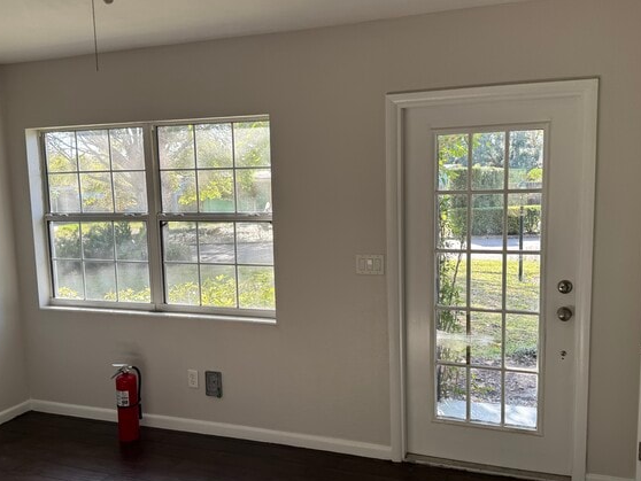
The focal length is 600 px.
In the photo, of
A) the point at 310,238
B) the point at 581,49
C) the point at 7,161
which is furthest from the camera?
the point at 7,161

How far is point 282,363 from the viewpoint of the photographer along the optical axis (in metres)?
3.53

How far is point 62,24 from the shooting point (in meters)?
3.14

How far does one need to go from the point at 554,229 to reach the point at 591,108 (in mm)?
585

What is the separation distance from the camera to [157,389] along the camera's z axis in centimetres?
383

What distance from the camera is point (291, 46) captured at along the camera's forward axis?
3339 mm

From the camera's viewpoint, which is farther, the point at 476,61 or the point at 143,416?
the point at 143,416

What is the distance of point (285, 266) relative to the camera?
3.48 meters

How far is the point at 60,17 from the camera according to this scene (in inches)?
119

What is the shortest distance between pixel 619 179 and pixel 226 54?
219 cm

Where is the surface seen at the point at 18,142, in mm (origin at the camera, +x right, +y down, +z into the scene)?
(-2052, -663, 4032)

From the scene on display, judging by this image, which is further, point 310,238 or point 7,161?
point 7,161

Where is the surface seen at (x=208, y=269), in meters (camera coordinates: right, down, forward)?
(-0.71, 0.18, 3.76)

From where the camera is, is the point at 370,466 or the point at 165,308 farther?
the point at 165,308

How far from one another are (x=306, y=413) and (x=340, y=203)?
126 cm

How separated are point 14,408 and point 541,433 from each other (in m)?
3.43

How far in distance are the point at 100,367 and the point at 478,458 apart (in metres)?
2.49

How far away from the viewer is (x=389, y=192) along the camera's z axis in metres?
3.18

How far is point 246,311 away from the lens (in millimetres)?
3667

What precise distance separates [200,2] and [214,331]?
1.88m

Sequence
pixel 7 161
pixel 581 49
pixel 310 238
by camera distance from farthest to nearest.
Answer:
1. pixel 7 161
2. pixel 310 238
3. pixel 581 49

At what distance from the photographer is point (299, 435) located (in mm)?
3521

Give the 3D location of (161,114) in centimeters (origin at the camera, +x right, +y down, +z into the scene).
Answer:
(-97, -77, 365)
